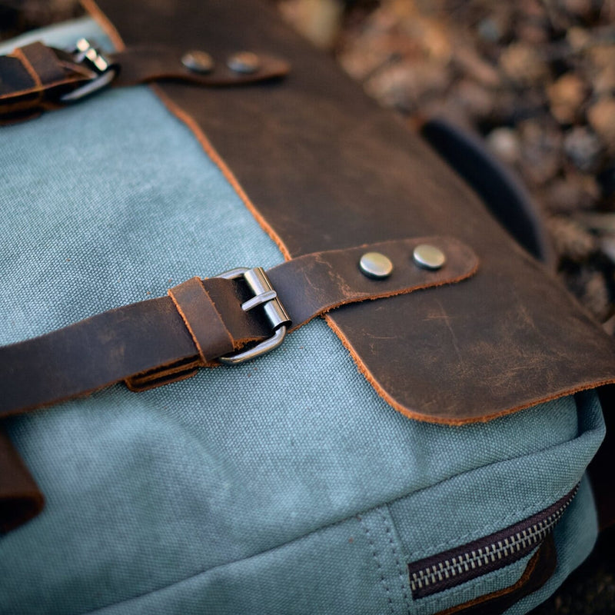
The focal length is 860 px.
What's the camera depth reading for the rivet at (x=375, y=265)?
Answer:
Approximately 32.4 cm.
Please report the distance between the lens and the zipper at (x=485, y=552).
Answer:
30.4 cm.
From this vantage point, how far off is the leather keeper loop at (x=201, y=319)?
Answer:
Roughly 29.3 cm.
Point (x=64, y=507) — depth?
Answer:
Somewhere near 26.9 cm.
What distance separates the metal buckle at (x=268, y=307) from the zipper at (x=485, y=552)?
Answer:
Best guess: 11.5 cm.
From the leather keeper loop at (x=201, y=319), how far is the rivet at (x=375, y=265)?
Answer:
My estimate is 7.2 cm.
